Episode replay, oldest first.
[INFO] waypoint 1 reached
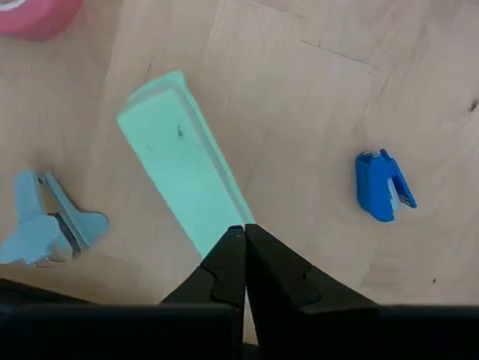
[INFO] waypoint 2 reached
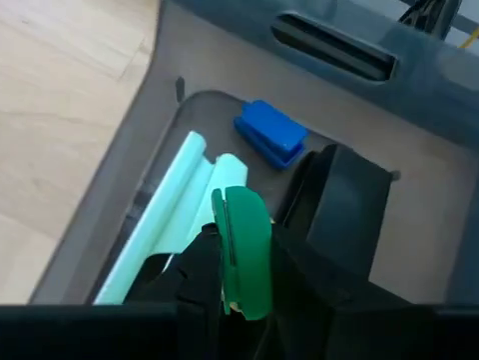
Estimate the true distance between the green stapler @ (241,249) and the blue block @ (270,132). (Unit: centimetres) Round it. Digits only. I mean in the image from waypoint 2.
9

